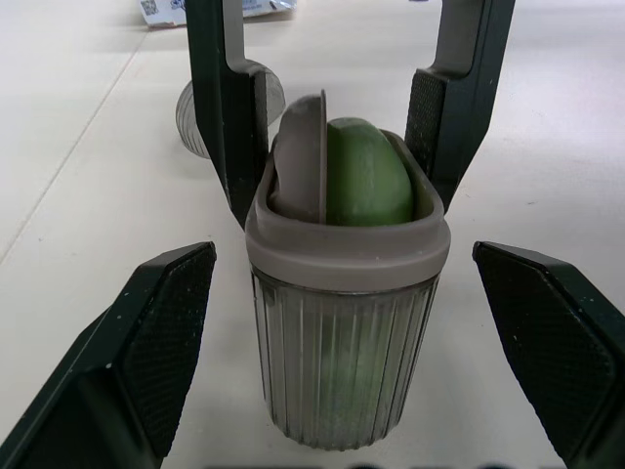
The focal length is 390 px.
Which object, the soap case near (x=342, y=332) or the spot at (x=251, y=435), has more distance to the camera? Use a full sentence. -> When the soap case near (x=342, y=332) and the spot at (x=251, y=435) are compared by camera distance, the farther is the spot at (x=251, y=435).
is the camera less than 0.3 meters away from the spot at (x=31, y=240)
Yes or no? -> Yes
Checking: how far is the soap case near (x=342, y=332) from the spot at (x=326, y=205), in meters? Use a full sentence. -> Measured point to point, the soap case near (x=342, y=332) and the spot at (x=326, y=205) are 0.027 meters apart.
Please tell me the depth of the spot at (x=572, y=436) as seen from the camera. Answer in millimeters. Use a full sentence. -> From the lens, the spot at (x=572, y=436) is about 65 millimeters away.
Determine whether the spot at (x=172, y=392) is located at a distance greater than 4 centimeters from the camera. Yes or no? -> Yes
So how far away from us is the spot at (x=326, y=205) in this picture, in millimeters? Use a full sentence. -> The distance from the camera to the spot at (x=326, y=205) is 80 millimeters.
